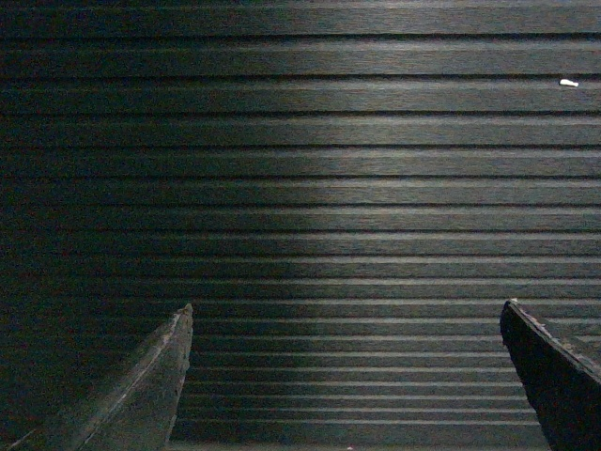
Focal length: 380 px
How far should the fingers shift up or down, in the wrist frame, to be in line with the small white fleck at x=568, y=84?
up: 31 mm
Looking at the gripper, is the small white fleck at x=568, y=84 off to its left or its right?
right
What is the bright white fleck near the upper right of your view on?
the dark ridged surface
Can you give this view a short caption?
Dark slatted surface seen between gripper fingers
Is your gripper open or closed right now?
open
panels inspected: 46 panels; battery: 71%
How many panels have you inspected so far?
46 panels
